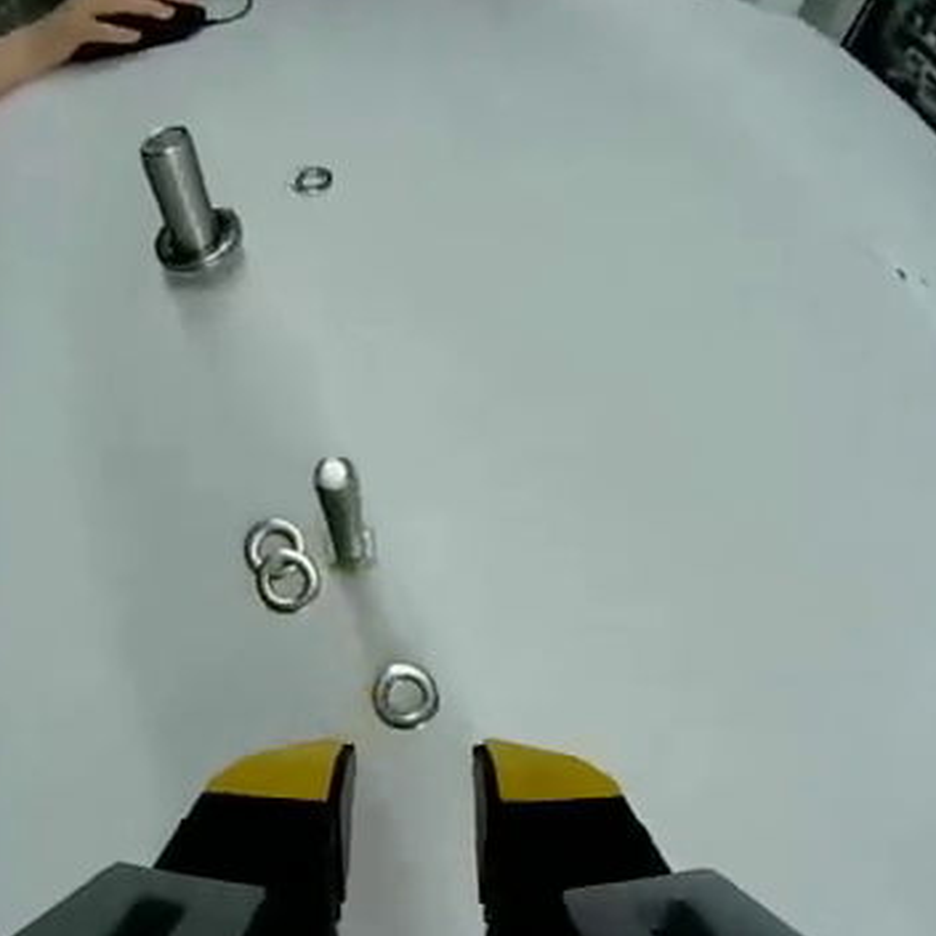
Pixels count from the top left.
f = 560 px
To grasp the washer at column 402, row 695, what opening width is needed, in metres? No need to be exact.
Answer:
I'd say 0.02 metres.
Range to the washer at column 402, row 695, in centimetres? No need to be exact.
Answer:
Its depth is about 16 centimetres.
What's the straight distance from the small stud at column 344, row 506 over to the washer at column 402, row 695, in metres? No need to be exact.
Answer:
Around 0.07 metres, point to point.
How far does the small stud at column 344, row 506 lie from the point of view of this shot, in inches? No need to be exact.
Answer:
About 5 inches from the camera.
